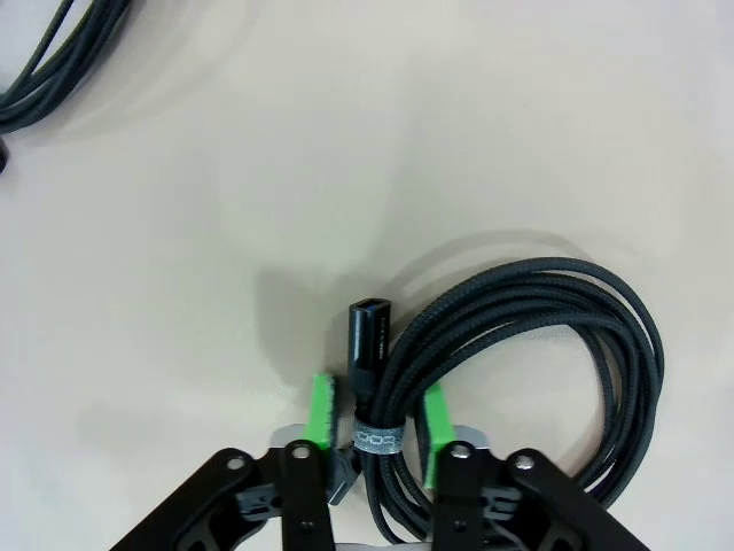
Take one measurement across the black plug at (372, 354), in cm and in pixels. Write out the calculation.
Physical size: about 1.3 cm
Opposite edges: (348, 354), (387, 355)
Size in pixels = sqrt((387 - 348)^2 + (355 - 354)^2) = 39 px
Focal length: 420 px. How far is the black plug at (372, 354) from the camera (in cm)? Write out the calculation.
Distance = focal length * physical size / size in pixels = 420 * 1.3 / 39 = 14.0 cm
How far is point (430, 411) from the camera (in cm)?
12.0
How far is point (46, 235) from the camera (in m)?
0.141
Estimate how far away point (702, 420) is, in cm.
16.2
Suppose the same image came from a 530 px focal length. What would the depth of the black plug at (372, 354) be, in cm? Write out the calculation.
Distance = focal length * physical size / size in pixels = 530 * 1.3 / 39 = 17.7 cm
